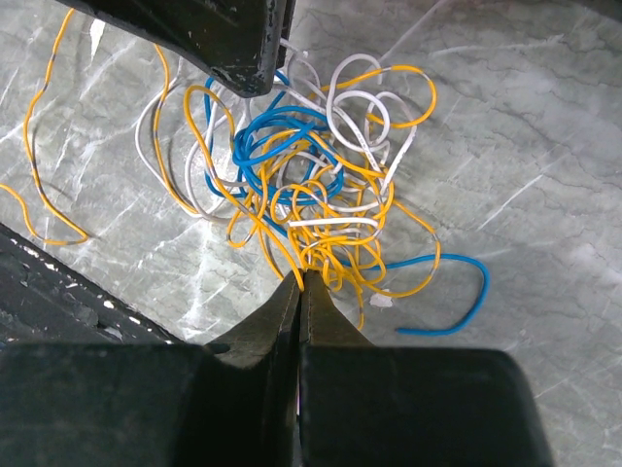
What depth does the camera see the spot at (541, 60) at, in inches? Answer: Around 5.5 inches
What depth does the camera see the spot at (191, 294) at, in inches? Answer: Around 7.3 inches
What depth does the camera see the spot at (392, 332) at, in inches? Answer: Around 6.6 inches
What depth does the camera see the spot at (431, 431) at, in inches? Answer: Around 1.1 inches
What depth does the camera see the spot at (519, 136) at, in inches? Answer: Around 5.7 inches
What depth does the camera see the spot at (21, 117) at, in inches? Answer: Around 7.5 inches
